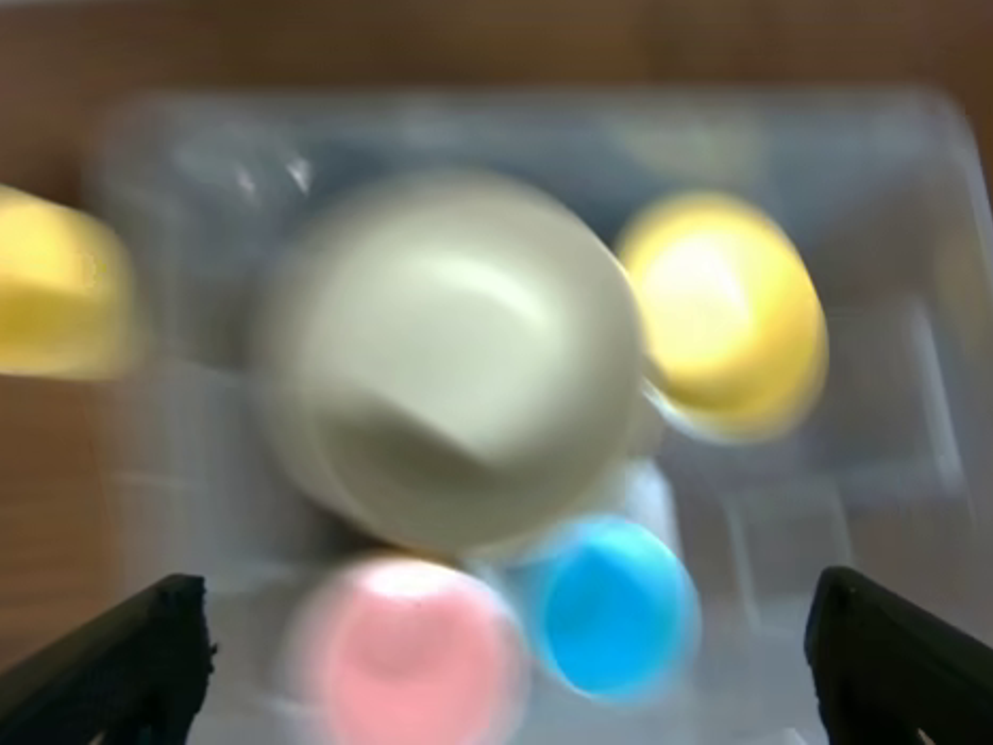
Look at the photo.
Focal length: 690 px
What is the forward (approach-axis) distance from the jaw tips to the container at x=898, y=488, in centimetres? roughly 25.9 centimetres
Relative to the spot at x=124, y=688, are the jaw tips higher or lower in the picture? higher
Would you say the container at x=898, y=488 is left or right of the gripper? right
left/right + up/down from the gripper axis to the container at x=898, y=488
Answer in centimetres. 23.8 centimetres to the right, then 17.1 centimetres down
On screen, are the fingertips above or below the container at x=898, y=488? below
